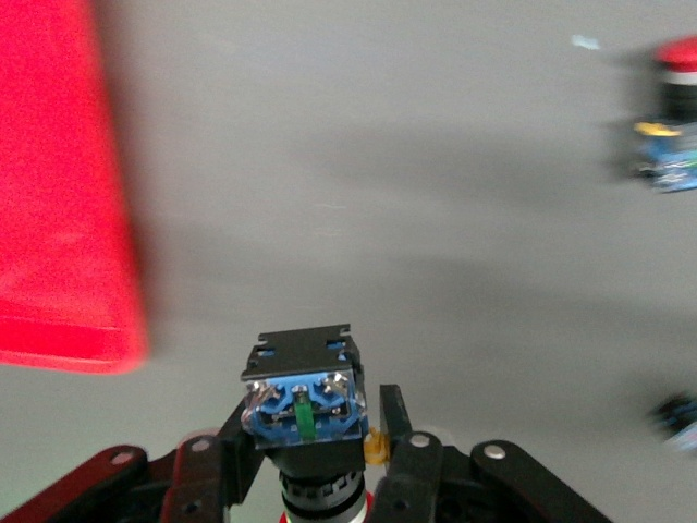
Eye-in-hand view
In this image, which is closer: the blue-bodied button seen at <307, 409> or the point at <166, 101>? blue-bodied button seen at <307, 409>
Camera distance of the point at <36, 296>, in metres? 0.331
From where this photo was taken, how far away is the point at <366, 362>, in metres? 0.350
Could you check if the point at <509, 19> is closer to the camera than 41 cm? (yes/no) yes
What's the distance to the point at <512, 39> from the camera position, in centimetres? 22.9
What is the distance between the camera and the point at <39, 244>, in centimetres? 30.7
